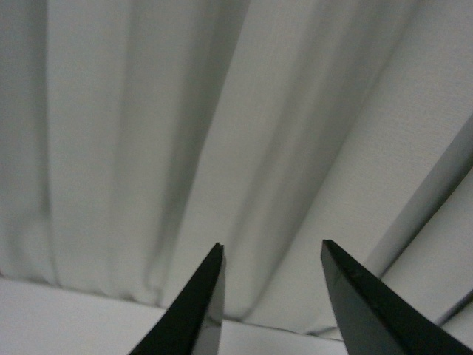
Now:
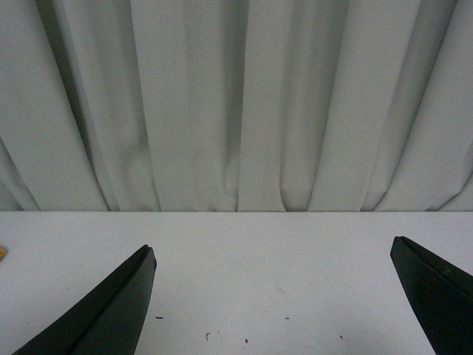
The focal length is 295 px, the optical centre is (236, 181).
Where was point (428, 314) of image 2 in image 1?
on the gripper
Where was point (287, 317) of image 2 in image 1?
out of view
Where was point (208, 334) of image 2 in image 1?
out of view
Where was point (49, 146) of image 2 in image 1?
out of view
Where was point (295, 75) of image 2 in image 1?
[247, 171]
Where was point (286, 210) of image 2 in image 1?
hidden
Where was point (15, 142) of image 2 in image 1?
out of view
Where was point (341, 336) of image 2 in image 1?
out of view
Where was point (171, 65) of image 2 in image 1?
[72, 104]
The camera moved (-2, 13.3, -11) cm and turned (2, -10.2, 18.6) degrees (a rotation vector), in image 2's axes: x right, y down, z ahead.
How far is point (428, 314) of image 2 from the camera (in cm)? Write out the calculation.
Match in image 1: it moves with the camera, so can't triangulate
Depth ≈ 8.4 cm
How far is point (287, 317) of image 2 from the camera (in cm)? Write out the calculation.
Match in image 1: out of view, so can't triangulate
Depth ≈ 36.2 cm
